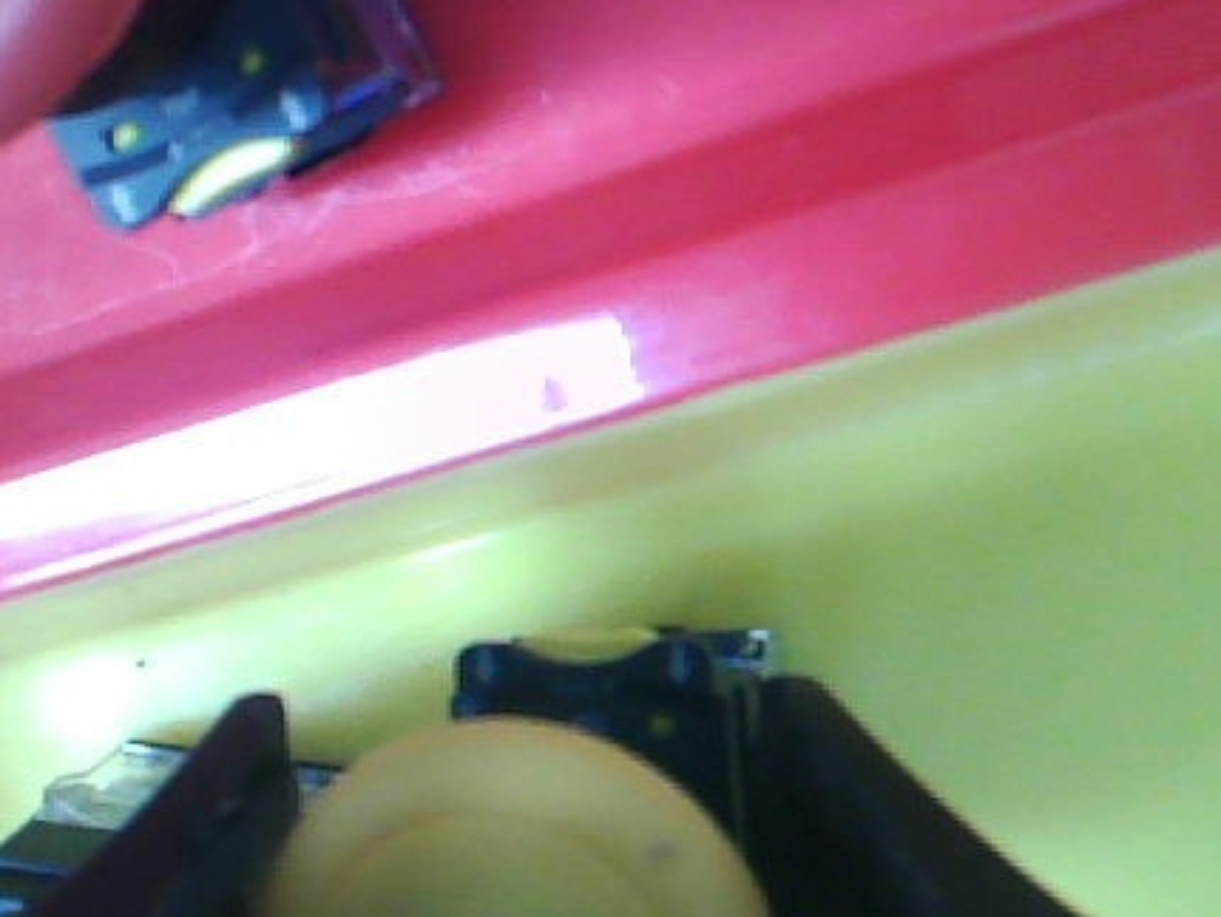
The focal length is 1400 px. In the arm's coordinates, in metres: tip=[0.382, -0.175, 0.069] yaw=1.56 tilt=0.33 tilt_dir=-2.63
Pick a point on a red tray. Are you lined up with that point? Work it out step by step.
Red tray: pixel (827, 63)
Spot straight below the gripper: (549, 799)
Offset right in the image ≈ 0.025 m
Offset up in the image ≈ 0.067 m
Image right, in the arm's axes = (cos(yaw), sin(yaw)) = (cos(1.56), sin(1.56)) = (0.011, 1.000)
Image up, in the arm's axes = (-sin(yaw), cos(yaw)) = (-1.000, 0.011)
Move = offset right · image right + offset up · image up = 0.025 · (0.011, 1.000) + 0.067 · (-1.000, 0.011) = (-0.067, 0.026) m
Goal = tip + move = (0.382, -0.175) + (-0.067, 0.026) = (0.315, -0.149) m
Length of the move = √((-0.067)² + 0.026²) = 0.072 m
Lined up (within 0.02 m)? 0.072 ≥ 0.02, so no
